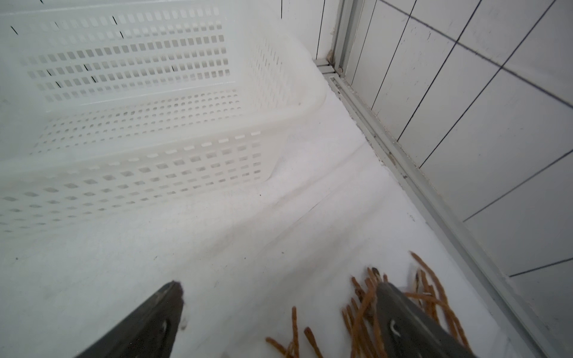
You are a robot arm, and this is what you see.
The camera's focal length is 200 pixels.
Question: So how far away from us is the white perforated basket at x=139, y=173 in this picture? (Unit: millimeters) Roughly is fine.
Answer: about 148 mm

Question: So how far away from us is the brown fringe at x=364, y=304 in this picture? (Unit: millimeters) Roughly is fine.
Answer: about 148 mm

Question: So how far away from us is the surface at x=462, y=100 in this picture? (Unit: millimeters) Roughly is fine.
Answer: about 232 mm

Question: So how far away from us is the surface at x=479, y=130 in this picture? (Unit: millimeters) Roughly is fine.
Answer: about 221 mm

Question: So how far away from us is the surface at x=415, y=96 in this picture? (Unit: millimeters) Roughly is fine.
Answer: about 289 mm

